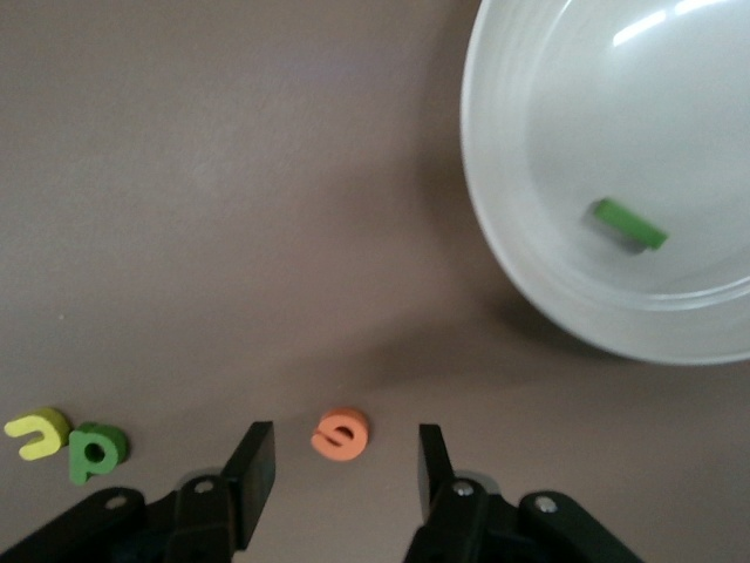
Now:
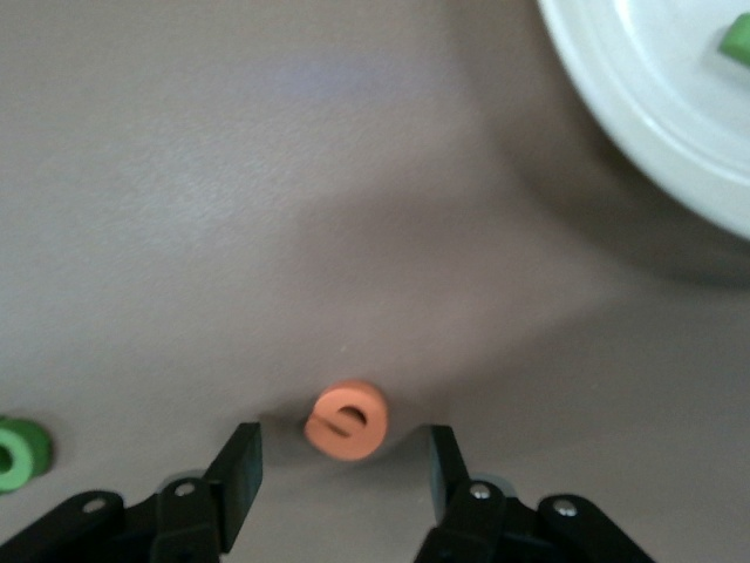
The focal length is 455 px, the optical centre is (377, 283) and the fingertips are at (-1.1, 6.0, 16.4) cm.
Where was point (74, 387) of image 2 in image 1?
[145, 405]
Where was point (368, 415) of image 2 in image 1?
[355, 432]
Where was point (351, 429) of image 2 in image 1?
[343, 441]
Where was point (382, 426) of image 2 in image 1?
[364, 439]
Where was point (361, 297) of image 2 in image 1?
[354, 353]
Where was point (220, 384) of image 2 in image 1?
[250, 408]
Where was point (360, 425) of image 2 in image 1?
[349, 438]
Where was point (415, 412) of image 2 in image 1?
[388, 430]
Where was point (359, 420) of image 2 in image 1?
[348, 435]
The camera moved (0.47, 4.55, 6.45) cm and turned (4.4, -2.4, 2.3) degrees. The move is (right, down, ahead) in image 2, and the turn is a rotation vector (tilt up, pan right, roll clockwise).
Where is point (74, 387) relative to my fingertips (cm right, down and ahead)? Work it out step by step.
Match in image 1: (145, 405)
Lens distortion: small
Without the rotation = (145, 405) rotated by (-4.4, 2.4, -2.3) degrees = (169, 449)
Disparity in x = 169 − 74 = 95 px
Pixels from centre = 169 − 377 = -208 px
Depth = (focal length × move right − pixels from centre × move ahead) ÷ disparity = (455 × 0.47 − (-208) × 6.45) ÷ 95 = (213.85 − (-1341.6)) ÷ 95 = 1555.45 ÷ 95 = 16.4 cm
Right of the camera ≈ -11.1 cm
Down from the camera ≈ 3.8 cm
From the fingertips = (right, down, depth) − fingertips = (-11.1, 3.8, 16.4) − (-1.1, 6.0, 16.4) = (-10.0, -2.2, 0.0) cm
Between the fingers? no
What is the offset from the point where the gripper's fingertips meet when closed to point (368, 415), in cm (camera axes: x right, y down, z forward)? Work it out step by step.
Match in image 1: (355, 432)
Lens distortion: small
Without the rotation = (355, 432) rotated by (-4.4, 2.4, -2.3) degrees = (381, 472)
Disparity in y = 472 − 415 = 57 px
Pixels from centre = 472 − 283 = 189 px
Depth = (focal length × move down − pixels from centre × move ahead) ÷ disparity = (455 × 4.55 − 189 × 6.45) ÷ 57 = (2070.25 − 1219.05) ÷ 57 = 851.2 ÷ 57 = 14.9 cm
Right of the camera = (x − centre x) × depth ÷ focal length = (368 − 377) × 14.9 ÷ 455 = -0.3 cm
Down from the camera = (y − centre y) × depth ÷ focal length = (415 − 283) × 14.9 ÷ 455 = 4.3 cm
From the fingertips = (right, down, depth) − fingertips = (-0.3, 4.3, 14.9) − (-1.1, 6.0, 16.4) = (0.8, -1.7, -1.5) cm
Between the fingers? maybe
